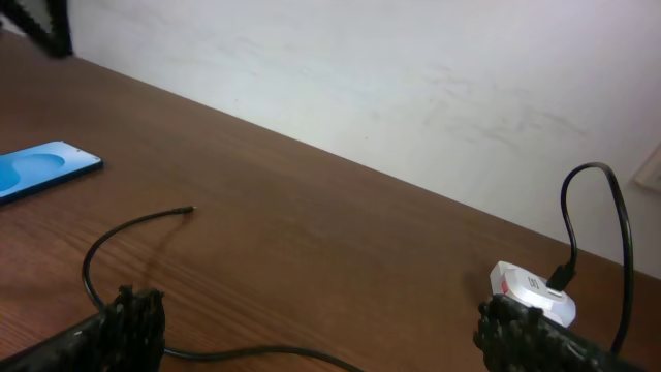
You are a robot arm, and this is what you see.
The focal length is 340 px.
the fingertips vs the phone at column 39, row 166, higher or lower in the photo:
lower
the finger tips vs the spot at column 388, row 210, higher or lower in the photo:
lower
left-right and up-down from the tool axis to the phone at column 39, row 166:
left 32.2 cm, down 6.4 cm
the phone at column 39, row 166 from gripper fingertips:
42.5 cm
